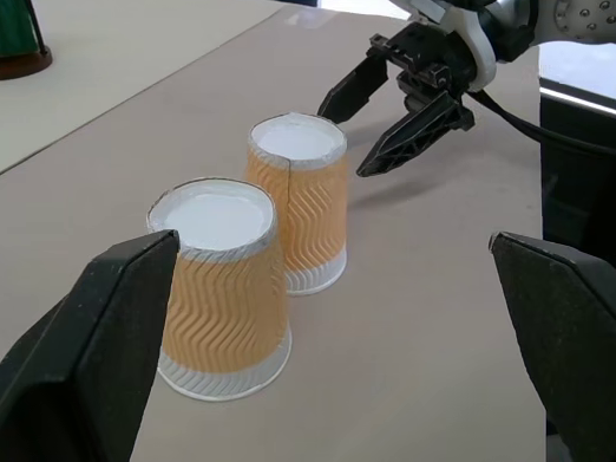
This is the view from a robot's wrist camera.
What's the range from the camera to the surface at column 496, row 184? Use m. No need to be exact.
0.38 m.
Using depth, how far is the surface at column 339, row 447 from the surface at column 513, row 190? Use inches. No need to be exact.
10 in.
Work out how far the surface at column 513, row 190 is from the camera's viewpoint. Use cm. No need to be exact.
37 cm.
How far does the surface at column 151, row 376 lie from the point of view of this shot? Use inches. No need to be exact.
3 in.
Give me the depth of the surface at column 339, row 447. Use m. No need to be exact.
0.21 m.
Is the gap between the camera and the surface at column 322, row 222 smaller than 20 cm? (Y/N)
N.
